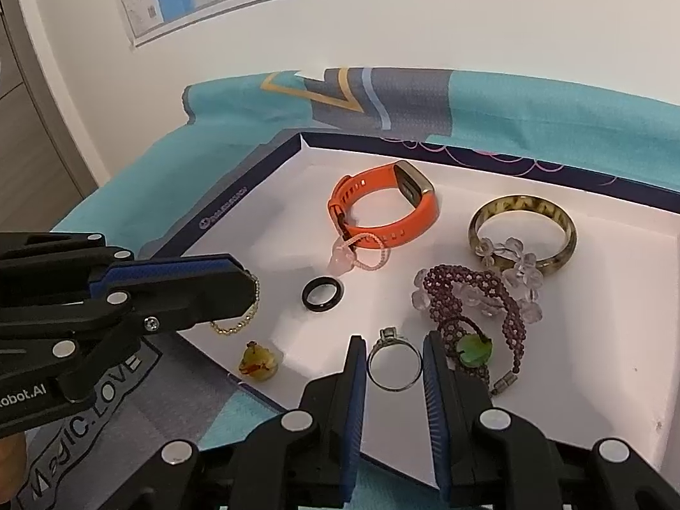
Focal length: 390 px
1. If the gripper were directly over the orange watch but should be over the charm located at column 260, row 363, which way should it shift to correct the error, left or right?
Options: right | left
left
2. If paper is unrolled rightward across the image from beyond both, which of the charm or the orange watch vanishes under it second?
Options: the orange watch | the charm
the orange watch
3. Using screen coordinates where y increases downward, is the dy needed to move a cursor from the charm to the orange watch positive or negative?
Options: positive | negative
negative
